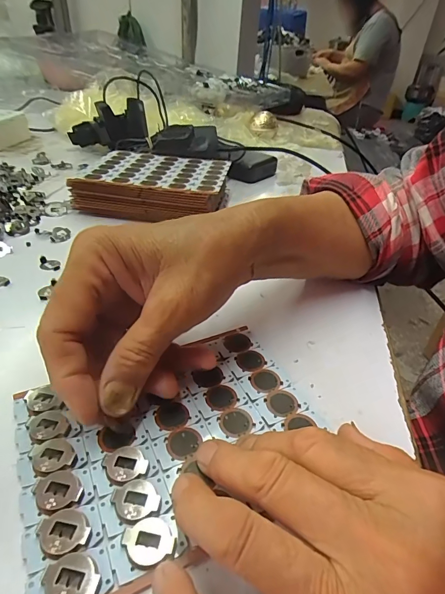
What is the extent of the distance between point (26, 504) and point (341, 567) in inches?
5.16

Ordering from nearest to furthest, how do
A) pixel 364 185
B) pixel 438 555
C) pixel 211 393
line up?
pixel 438 555 → pixel 211 393 → pixel 364 185

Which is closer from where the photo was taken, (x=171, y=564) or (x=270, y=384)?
(x=171, y=564)

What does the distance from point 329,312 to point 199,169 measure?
238 mm

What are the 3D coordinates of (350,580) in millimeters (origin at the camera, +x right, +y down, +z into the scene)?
(37, 81, 106)

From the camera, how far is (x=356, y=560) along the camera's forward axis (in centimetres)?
10.8

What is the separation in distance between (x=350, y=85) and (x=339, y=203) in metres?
2.372

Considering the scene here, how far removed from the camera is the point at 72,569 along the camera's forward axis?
0.462 feet

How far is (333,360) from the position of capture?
250 mm

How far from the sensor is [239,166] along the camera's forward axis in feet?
1.694

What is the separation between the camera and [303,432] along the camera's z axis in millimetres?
151

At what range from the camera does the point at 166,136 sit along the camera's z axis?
47.0 cm

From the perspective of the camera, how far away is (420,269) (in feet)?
1.074

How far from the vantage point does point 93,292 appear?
178 millimetres

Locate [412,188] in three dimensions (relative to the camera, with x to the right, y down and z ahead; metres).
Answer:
(0.151, -0.086, 0.293)

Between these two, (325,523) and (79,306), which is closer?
(325,523)

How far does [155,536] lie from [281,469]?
6.3cm

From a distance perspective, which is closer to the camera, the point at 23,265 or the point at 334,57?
the point at 23,265

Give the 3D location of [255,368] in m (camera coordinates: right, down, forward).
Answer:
(0.021, 0.045, 0.234)

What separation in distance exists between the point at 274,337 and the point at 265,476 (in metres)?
0.133

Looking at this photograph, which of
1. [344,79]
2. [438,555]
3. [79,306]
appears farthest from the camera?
[344,79]

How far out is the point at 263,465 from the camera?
5.47 inches

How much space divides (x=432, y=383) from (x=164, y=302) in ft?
0.564
